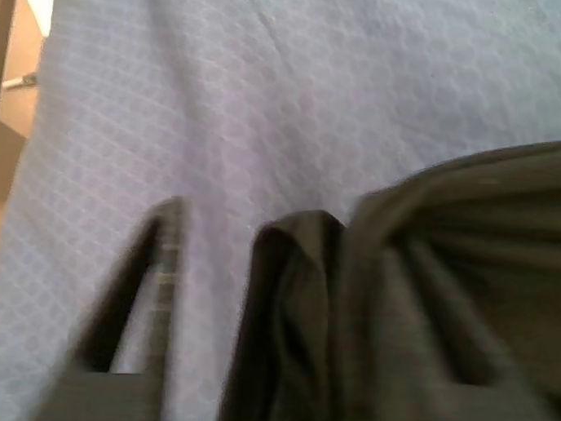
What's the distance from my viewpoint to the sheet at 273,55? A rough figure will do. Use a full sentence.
Relative to the camera, the sheet at 273,55 sits at a depth of 0.19 m.
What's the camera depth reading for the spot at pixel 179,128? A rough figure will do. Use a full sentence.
The camera depth at the spot at pixel 179,128 is 0.20 m.
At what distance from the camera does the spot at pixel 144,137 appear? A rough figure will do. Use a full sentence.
In this image, the depth of the spot at pixel 144,137 is roughly 0.20 m.
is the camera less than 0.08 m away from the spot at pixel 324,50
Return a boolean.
false
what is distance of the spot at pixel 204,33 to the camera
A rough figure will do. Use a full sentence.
The camera is separated from the spot at pixel 204,33 by 0.20 m.
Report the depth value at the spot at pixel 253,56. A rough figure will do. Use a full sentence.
Looking through the camera, the spot at pixel 253,56 is about 0.19 m away.
